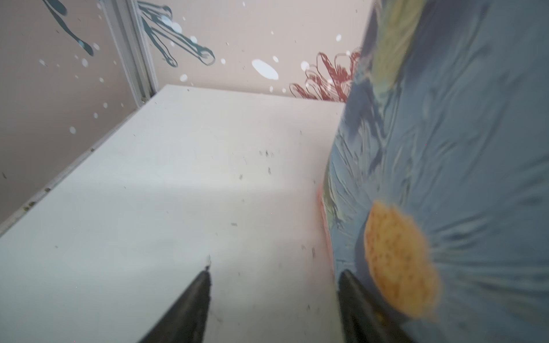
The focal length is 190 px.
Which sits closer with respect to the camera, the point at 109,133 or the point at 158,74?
the point at 109,133

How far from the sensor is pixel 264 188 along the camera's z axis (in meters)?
0.25

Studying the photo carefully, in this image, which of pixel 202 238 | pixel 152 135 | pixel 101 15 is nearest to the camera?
pixel 202 238

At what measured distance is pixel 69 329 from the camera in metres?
0.14

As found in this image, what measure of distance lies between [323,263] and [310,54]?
0.40 metres

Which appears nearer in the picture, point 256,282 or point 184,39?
point 256,282

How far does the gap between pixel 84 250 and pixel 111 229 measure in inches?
0.93

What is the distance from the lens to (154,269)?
0.17 metres

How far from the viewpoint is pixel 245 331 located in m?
0.14

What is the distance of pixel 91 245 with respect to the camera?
175mm

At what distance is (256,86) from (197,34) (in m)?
0.15

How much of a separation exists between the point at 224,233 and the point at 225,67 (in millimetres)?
373

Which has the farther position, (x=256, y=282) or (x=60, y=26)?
(x=60, y=26)

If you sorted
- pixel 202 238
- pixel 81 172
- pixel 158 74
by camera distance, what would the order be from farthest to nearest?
pixel 158 74, pixel 81 172, pixel 202 238

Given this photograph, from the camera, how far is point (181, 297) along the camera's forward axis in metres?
0.07

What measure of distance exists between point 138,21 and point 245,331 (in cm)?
51.5

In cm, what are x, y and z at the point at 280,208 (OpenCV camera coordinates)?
(0.7, 4.0, 22.7)

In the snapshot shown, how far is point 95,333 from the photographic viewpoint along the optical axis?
0.442 feet

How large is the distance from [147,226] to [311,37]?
43.2cm

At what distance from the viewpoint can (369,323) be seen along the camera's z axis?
2.66 inches

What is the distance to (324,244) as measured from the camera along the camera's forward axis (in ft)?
0.66

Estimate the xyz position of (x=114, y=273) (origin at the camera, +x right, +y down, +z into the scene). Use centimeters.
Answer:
(-13.2, 7.9, 16.2)

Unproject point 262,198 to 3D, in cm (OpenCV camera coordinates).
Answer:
(-1.5, 3.0, 23.4)
